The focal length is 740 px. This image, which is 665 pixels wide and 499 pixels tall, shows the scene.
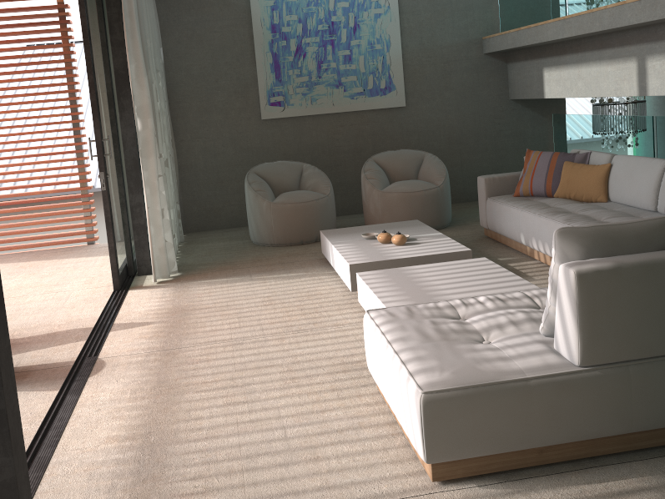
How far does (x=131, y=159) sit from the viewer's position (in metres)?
6.35

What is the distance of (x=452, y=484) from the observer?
277 centimetres

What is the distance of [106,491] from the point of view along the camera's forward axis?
2925mm

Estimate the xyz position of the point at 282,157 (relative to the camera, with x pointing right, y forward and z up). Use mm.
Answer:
(-588, 8584, 1081)

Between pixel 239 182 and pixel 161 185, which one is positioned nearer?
pixel 161 185

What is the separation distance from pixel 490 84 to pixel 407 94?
3.39ft

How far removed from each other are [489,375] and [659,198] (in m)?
3.21

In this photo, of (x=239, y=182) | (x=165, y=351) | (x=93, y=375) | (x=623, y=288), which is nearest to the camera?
(x=623, y=288)

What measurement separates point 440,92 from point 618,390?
6.43 metres

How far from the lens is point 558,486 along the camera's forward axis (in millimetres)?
2702

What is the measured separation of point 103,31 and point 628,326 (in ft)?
16.5

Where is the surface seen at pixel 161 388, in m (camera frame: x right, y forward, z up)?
(-0.89, 3.91, -0.72)

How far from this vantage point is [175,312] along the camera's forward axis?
531cm

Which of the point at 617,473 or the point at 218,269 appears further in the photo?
the point at 218,269

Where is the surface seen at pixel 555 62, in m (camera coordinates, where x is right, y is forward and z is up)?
(2.32, 7.59, 1.95)

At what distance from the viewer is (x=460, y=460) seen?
2768 mm

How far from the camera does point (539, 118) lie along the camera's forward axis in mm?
8990

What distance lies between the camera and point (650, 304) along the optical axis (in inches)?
107

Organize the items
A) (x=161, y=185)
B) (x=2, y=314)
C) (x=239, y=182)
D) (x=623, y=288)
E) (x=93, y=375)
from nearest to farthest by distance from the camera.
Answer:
(x=2, y=314)
(x=623, y=288)
(x=93, y=375)
(x=161, y=185)
(x=239, y=182)

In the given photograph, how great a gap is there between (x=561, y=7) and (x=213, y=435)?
18.6 ft

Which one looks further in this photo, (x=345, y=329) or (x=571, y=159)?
(x=571, y=159)

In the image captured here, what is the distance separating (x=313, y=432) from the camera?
3271mm

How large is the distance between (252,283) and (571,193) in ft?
8.97
